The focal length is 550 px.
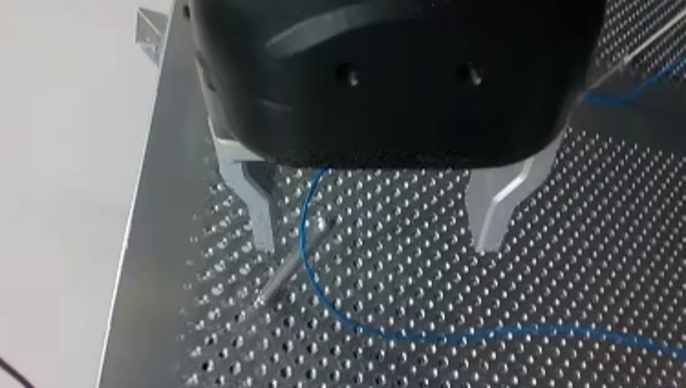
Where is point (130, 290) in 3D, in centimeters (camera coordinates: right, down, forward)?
(-16.1, 7.3, 41.8)

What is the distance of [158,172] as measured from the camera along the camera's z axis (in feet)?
1.53

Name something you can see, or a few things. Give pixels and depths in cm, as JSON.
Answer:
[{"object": "thin post", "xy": [288, 269], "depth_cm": 38.3}]

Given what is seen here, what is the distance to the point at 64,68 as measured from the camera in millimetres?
489

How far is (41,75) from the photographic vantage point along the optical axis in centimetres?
47.8

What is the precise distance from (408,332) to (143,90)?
320 mm

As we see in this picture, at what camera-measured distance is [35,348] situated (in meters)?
0.38

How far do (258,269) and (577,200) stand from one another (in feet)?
1.23

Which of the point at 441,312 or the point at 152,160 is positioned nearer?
the point at 152,160

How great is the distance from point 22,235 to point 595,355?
0.52 meters

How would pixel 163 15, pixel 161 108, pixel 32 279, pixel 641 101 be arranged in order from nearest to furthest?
pixel 32 279, pixel 161 108, pixel 163 15, pixel 641 101

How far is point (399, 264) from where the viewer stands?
50.9cm

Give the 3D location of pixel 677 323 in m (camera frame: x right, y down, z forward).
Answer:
(0.359, 0.139, 0.599)

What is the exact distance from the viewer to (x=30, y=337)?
1.252ft

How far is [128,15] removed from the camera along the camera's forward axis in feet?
1.74

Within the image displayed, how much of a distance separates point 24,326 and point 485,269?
393 mm

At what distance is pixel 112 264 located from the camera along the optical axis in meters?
0.42

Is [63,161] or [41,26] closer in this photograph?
[63,161]
